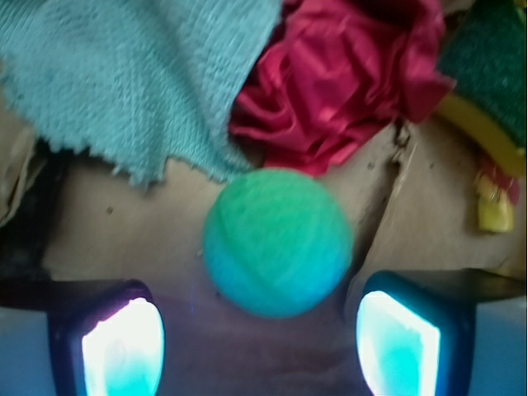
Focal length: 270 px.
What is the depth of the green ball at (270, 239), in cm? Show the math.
Real size: about 3.7 cm
Opposite edges: (214, 203), (338, 283)
Size in the image = sqrt((338 - 214)^2 + (283 - 203)^2) = 148 px
Distance = focal length * real size / size in the image = 270 * 3.7 / 148 = 6.8 cm
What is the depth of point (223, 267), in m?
0.065
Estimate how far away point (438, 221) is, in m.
0.102
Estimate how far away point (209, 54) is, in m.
0.062
